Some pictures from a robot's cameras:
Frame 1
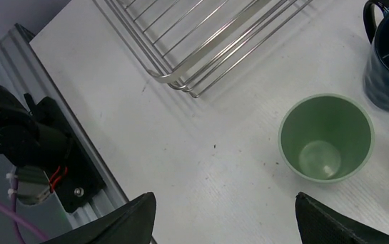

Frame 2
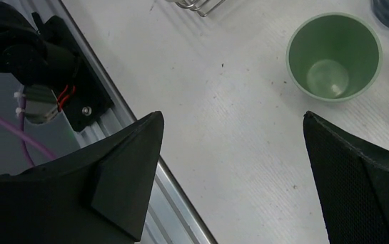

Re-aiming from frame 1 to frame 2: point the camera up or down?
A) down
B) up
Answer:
A)
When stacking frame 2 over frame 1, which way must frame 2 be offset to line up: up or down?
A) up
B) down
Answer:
B)
